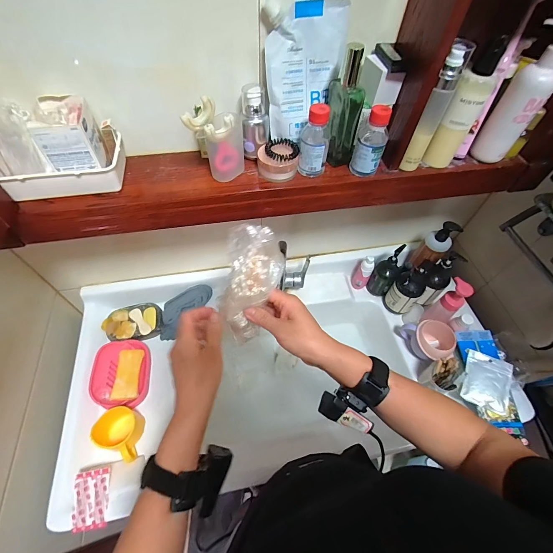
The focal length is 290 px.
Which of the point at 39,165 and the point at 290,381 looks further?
the point at 290,381

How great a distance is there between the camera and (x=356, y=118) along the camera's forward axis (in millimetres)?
445

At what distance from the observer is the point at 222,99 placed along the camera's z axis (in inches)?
18.27

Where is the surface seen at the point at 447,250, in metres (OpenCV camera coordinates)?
(0.437, -0.067, 0.752)

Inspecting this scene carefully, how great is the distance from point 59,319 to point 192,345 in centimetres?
56.9

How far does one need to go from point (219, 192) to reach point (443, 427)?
440mm

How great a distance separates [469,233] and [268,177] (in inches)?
26.26

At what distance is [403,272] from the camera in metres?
0.782

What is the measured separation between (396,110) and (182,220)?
1.226 ft

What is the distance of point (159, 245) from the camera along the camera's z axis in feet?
2.701

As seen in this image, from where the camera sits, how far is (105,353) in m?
0.685

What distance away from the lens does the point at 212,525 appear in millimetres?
1138

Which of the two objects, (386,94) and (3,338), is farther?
(3,338)

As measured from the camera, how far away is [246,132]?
46.5 cm

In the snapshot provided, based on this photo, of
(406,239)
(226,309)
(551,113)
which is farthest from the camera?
(406,239)

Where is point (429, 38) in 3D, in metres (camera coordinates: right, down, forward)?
(0.193, -0.300, 0.370)

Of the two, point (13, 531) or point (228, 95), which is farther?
point (13, 531)

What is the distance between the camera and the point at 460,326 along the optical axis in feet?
2.458

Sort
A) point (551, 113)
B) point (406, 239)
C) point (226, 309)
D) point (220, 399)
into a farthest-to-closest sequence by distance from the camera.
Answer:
point (406, 239) → point (220, 399) → point (551, 113) → point (226, 309)

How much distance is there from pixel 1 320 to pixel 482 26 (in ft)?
3.385

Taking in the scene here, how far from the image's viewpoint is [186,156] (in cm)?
50.0

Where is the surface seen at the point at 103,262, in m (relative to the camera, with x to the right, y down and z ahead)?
(-0.453, -0.036, 0.771)

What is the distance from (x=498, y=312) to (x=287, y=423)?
65.7 centimetres
